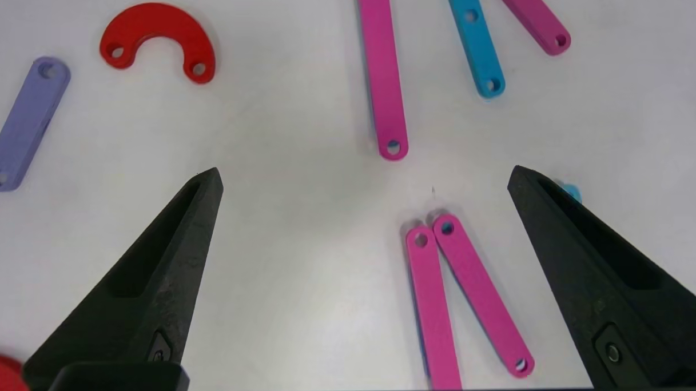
**Question:** closer one? pixel x=433, y=275 / pixel x=155, y=339
A. pixel x=155, y=339
B. pixel x=433, y=275
**Answer:** A. pixel x=155, y=339

**Question:** So how far is pixel x=211, y=288 from the red curve at x=160, y=20?
A. 269 millimeters
B. 176 millimeters
C. 115 millimeters
D. 411 millimeters
**Answer:** B. 176 millimeters

**Question:** What's the z-distance of pixel x=48, y=238 from the camera?
A. 227 millimeters
B. 353 millimeters
**Answer:** A. 227 millimeters

**Question:** Quick sanity check: the red curve at x=160, y=20 more than 140 millimeters out from the camera?
A. No
B. Yes
**Answer:** B. Yes

**Question:** What is the Euclidean distance between pixel x=438, y=66 and pixel x=155, y=339?
A. 246 millimeters
B. 131 millimeters
C. 70 millimeters
D. 37 millimeters
**Answer:** A. 246 millimeters

**Question:** Report the point-to-point distance between pixel x=433, y=275 and pixel x=48, y=238.
A. 95 millimeters
B. 154 millimeters
C. 403 millimeters
D. 249 millimeters
**Answer:** D. 249 millimeters

**Question:** Work out how far pixel x=438, y=66 is from the camera's viewpoint.
A. 33 millimeters
B. 66 millimeters
C. 261 millimeters
D. 131 millimeters
**Answer:** C. 261 millimeters

